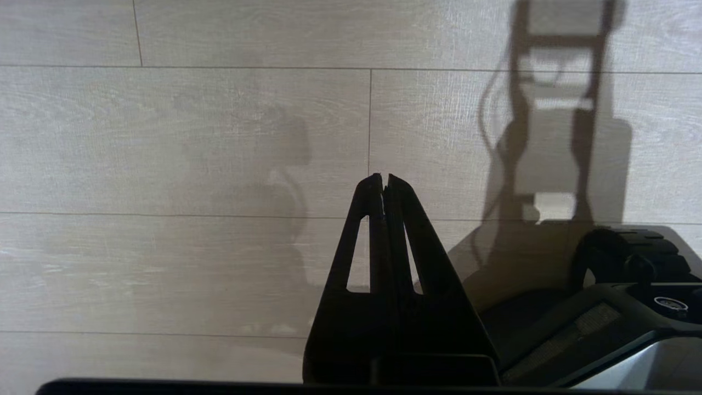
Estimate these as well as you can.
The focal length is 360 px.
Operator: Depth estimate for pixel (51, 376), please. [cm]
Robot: approx. 58.5 cm
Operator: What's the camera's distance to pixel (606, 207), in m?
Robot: approx. 0.490 m
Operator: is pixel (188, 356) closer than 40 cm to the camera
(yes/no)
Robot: no
